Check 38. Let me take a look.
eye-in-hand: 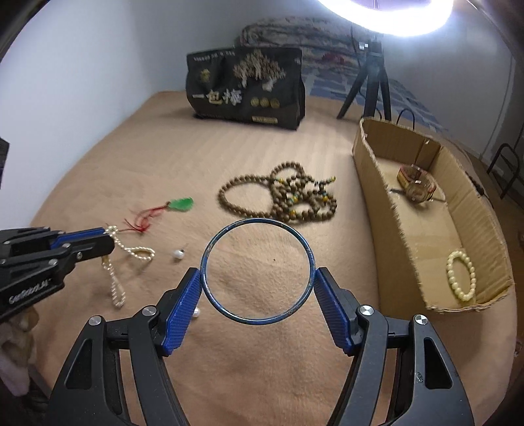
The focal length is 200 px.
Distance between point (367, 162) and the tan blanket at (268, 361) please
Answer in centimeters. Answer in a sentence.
Taking depth into account, point (367, 162) and the tan blanket at (268, 361) are 21.4 cm apart.
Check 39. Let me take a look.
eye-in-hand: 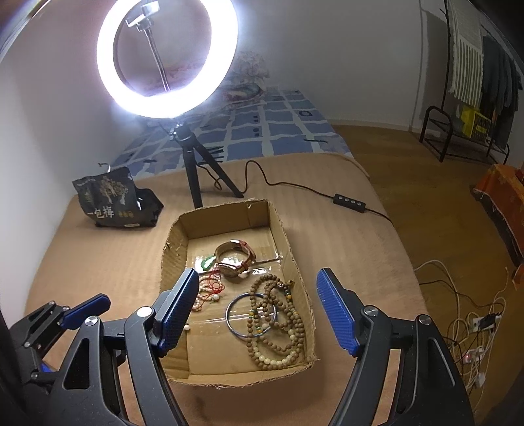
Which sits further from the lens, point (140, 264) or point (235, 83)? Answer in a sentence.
In this photo, of point (235, 83) and point (140, 264), the more distant one is point (235, 83).
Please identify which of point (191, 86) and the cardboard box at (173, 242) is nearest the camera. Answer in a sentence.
Measured from the camera, the closer of point (191, 86) and the cardboard box at (173, 242) is point (191, 86).
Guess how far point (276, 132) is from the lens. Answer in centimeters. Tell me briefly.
The distance from the camera to point (276, 132) is 69.5 cm.
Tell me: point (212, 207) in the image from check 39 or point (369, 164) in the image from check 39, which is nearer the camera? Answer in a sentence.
Between point (212, 207) in the image from check 39 and point (369, 164) in the image from check 39, the one more in the foreground is point (212, 207) in the image from check 39.
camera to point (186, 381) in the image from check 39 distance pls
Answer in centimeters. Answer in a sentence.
From the lens, point (186, 381) in the image from check 39 is about 15.3 cm away.
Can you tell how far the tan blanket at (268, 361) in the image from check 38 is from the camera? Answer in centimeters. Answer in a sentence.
The tan blanket at (268, 361) in the image from check 38 lies at roughly 12.7 cm from the camera.
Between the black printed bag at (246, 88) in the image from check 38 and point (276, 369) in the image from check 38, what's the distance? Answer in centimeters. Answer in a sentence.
The estimated distance from point (276, 369) in the image from check 38 to the black printed bag at (246, 88) in the image from check 38 is 39.5 cm.
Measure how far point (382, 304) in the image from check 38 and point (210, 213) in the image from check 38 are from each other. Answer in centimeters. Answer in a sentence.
Point (382, 304) in the image from check 38 and point (210, 213) in the image from check 38 sit about 19.5 cm from each other.
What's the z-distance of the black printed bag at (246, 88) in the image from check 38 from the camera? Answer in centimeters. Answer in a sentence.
Seen from the camera, the black printed bag at (246, 88) in the image from check 38 lies at a depth of 30.9 cm.
